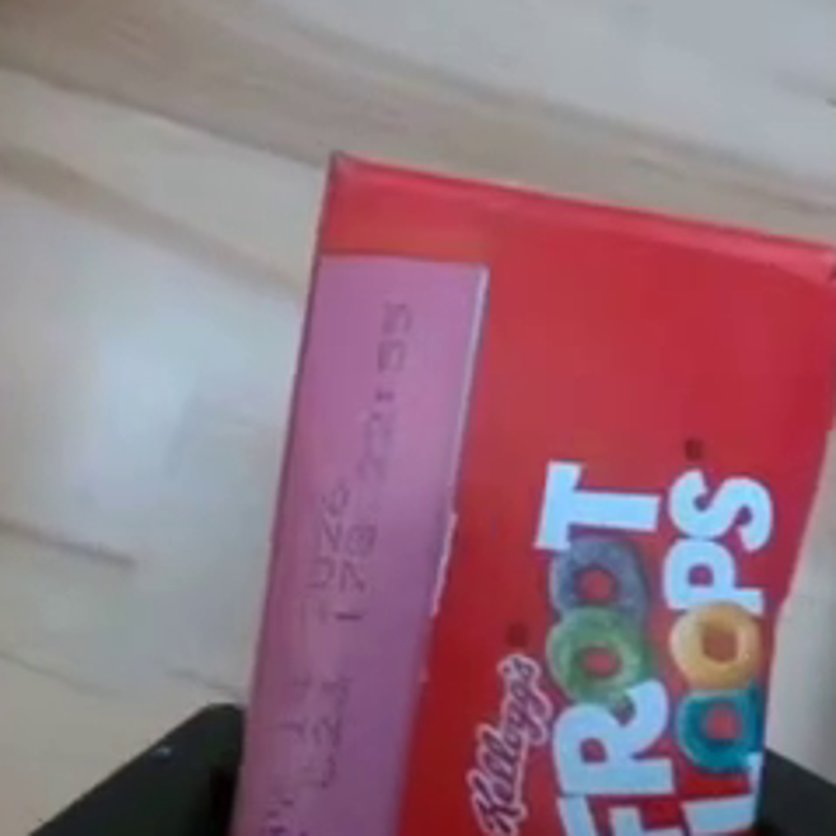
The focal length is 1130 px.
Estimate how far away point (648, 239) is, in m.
0.08
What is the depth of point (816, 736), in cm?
21.4
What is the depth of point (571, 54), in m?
0.22
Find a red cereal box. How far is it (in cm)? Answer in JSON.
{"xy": [575, 358], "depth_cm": 8.1}
